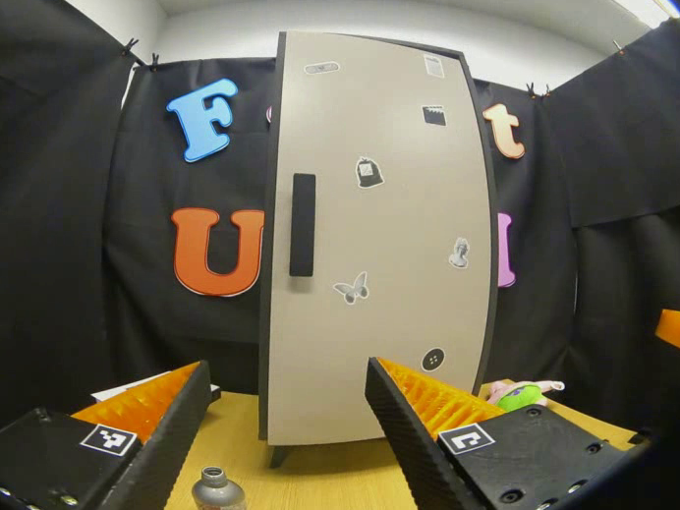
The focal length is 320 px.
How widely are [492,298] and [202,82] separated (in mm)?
1197

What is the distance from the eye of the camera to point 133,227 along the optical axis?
2.702ft

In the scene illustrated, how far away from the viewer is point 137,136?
2.767 feet

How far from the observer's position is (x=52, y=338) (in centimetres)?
57.8

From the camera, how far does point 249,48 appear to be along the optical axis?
1.267m

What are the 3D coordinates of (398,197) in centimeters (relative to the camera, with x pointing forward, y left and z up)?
(47.1, -9.2, 9.9)

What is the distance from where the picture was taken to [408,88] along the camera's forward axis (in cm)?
48.3

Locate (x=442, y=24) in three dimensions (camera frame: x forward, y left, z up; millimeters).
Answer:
(1285, -672, 1474)

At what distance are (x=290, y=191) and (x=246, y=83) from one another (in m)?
0.849

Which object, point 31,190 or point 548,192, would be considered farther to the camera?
point 548,192

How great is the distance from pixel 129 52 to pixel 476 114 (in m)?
1.218

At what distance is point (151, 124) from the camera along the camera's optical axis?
2.859 ft

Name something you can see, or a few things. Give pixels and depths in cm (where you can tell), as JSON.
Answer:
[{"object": "pale wooden table", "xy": [328, 508]}, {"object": "beige cabinet door", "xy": [377, 243], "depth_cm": 46.4}, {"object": "bottle", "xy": [219, 503]}]

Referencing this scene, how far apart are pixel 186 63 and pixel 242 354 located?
4.076ft

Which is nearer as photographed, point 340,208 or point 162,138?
point 340,208

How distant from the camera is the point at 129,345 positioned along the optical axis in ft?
2.678

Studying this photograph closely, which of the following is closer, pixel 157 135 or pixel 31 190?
pixel 31 190

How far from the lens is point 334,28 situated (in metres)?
1.310
